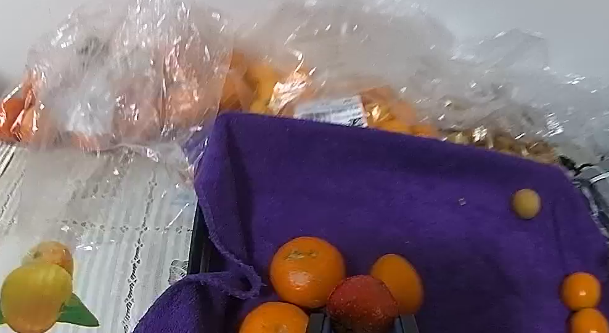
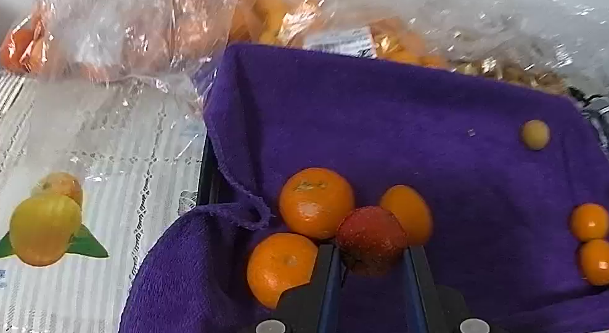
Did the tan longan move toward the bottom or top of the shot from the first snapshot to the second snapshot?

top

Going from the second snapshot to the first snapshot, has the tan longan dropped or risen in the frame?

dropped

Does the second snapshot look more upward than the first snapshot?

no

